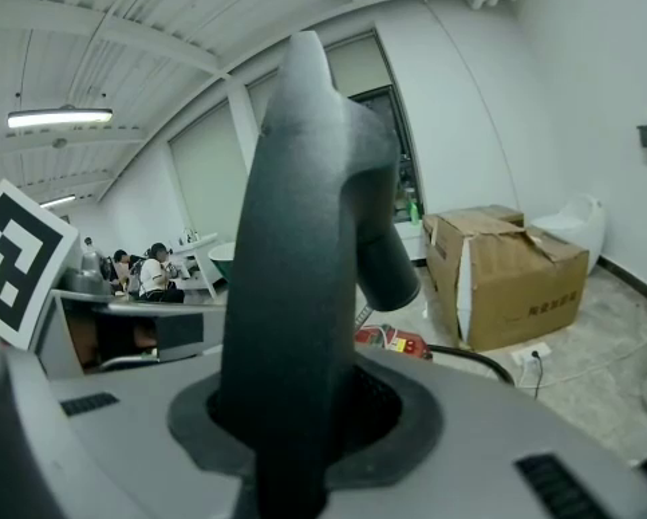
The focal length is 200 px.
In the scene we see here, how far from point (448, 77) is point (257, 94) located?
83.55 inches

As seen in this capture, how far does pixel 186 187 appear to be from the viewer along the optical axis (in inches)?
107.92

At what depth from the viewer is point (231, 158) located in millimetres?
2337

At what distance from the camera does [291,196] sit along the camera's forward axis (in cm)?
6.1

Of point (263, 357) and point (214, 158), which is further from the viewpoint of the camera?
point (214, 158)

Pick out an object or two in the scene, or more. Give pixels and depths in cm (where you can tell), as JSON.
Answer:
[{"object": "black vacuum nozzle", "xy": [302, 227], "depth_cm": 6.0}, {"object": "cardboard box", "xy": [504, 260]}]

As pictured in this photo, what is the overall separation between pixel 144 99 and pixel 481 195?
413.5 cm

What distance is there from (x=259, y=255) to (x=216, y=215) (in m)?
3.18

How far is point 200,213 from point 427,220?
10.291 ft

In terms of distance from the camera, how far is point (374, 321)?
1462 millimetres

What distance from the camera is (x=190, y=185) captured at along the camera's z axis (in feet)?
8.87

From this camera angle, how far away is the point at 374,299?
0.13 m

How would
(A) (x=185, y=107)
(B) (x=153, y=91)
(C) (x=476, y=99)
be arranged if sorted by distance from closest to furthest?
(C) (x=476, y=99)
(B) (x=153, y=91)
(A) (x=185, y=107)

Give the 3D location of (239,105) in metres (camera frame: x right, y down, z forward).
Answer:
(-1.010, -1.849, 1.903)

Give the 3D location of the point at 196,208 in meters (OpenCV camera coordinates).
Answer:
(-2.050, -0.789, 2.827)

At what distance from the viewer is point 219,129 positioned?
87.49 inches

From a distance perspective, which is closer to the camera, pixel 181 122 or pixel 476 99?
pixel 476 99

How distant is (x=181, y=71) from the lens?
57.46 inches
